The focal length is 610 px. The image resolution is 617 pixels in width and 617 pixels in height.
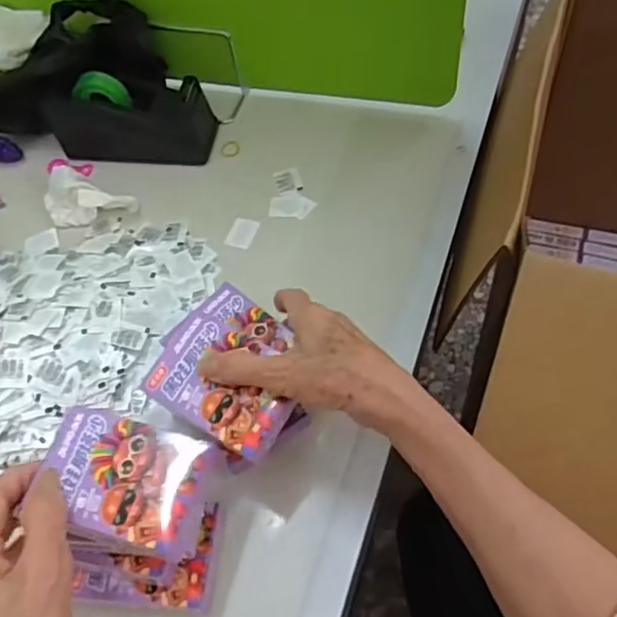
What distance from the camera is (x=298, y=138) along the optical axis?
0.612m

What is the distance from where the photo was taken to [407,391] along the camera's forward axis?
1.105 ft

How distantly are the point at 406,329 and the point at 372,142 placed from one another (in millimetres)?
212

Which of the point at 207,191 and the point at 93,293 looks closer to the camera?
the point at 93,293

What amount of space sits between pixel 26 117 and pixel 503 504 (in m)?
0.562

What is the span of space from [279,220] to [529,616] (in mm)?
371

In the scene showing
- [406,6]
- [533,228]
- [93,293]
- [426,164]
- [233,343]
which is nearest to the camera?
[233,343]

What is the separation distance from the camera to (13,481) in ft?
1.131

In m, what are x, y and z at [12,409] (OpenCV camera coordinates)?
(-0.225, 0.076, 0.463)

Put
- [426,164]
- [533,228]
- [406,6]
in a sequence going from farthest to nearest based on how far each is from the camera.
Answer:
[533,228], [406,6], [426,164]

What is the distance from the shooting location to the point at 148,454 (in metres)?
0.359

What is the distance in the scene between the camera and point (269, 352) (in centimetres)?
39.1

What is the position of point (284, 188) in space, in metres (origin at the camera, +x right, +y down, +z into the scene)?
(-0.023, -0.113, 0.576)

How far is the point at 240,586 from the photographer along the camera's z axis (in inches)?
15.96

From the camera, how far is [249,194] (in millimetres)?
578

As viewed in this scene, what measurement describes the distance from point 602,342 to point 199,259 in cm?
33.1

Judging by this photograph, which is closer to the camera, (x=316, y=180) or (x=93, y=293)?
(x=93, y=293)

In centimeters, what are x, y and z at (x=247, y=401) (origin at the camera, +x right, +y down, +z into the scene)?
(-3.8, 5.8, 37.8)

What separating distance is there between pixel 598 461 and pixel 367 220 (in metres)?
0.272

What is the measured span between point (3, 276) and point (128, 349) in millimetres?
136

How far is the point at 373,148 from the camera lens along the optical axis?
1.948ft

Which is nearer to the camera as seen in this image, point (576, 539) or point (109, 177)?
point (576, 539)

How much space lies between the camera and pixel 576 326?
0.394m
